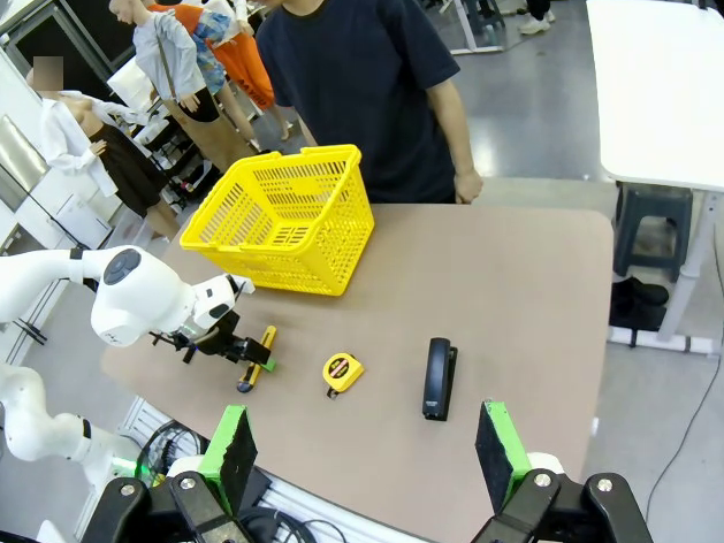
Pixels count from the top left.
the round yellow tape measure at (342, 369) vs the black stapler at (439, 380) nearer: black stapler
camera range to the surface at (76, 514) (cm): 179.3
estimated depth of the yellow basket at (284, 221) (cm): 100.5
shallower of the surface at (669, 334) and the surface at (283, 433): surface at (283, 433)
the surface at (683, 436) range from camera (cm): 104.9
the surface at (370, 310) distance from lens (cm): 75.2
